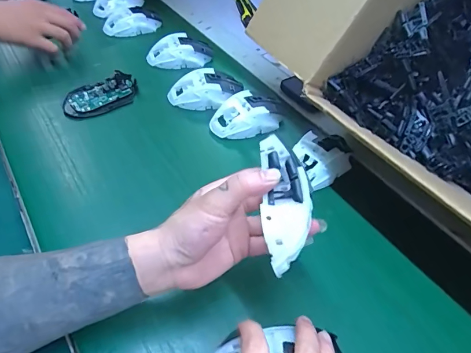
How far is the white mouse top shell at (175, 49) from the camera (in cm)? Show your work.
Opposite edges: (147, 55), (213, 55)
Physical size ≈ 11.7 cm
Size in pixels = 213 - 147 = 66 px
Focal length ≈ 370 px
Depth = focal length · physical size / size in pixels = 370 · 11.7 / 66 = 65.6 cm
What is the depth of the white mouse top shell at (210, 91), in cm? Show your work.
Opposite edges: (170, 89), (243, 89)
Physical size ≈ 11.3 cm
Size in pixels = 243 - 170 = 73 px
Depth = focal length · physical size / size in pixels = 370 · 11.3 / 73 = 57.3 cm
